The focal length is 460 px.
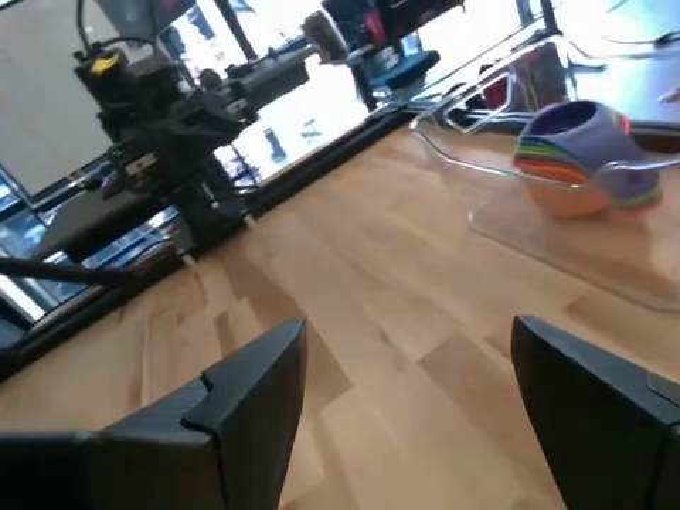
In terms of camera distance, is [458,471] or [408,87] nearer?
[458,471]

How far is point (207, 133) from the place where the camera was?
0.508 metres

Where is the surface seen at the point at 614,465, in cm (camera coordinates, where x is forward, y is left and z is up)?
(6.6, -4.1, -3.2)

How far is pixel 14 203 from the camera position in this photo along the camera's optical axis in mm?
3275

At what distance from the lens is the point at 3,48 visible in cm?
297.9

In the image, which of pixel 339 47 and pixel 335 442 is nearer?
pixel 335 442

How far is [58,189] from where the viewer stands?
3.301m

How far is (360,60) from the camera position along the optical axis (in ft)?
8.523

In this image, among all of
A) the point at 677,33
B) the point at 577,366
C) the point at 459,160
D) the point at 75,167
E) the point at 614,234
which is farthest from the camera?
the point at 75,167

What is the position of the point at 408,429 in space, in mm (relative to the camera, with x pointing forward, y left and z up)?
(278, -42, -107)

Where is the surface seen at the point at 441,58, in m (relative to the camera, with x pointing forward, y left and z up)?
(3.195, -0.717, 1.382)

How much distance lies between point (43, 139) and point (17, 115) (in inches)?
7.48

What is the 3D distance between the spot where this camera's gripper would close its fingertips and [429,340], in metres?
0.231

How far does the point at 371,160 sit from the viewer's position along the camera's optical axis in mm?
699

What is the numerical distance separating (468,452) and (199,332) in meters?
0.348

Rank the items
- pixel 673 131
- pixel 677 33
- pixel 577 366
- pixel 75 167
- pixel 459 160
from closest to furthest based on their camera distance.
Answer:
1. pixel 577 366
2. pixel 673 131
3. pixel 459 160
4. pixel 677 33
5. pixel 75 167

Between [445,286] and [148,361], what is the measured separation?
340 millimetres

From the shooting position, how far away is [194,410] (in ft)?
0.209

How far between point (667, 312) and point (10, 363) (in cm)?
80.1

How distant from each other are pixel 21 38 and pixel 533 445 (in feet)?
12.289

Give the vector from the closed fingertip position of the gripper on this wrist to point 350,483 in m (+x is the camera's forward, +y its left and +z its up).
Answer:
(0.160, 0.012, -0.115)

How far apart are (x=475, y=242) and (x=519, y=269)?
0.202 feet

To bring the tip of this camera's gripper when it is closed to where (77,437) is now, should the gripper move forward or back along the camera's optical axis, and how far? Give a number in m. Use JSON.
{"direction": "back", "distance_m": 0.071}

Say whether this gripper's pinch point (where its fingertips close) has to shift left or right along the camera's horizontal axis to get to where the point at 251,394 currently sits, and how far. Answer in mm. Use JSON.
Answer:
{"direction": "left", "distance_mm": 31}

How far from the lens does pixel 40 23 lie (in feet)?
9.843

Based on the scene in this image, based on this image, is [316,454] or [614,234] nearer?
[316,454]

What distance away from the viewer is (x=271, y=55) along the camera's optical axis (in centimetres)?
125.4
